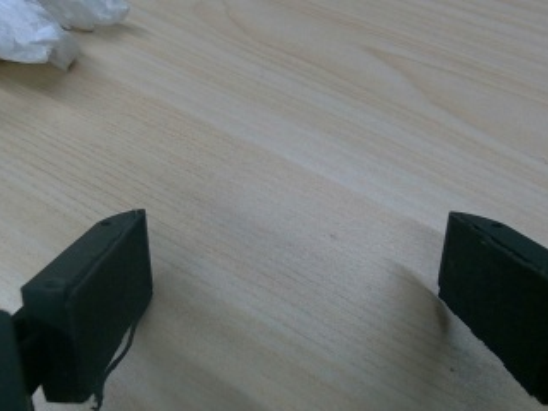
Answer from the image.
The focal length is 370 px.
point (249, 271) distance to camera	4.1 in
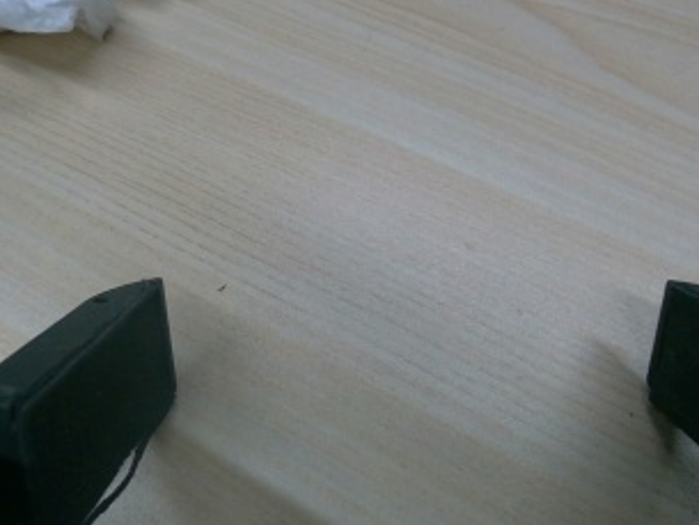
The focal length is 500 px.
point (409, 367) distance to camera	3.9 in
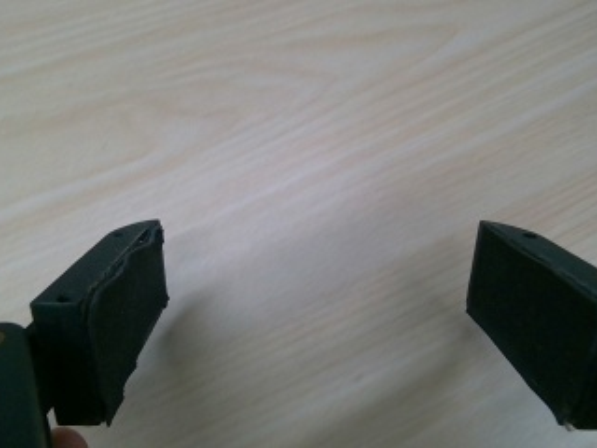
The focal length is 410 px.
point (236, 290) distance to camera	4.5 in
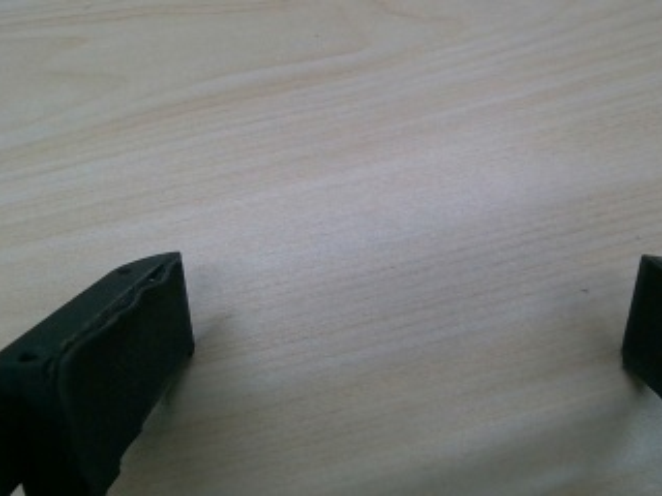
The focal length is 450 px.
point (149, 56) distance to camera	5.8 in
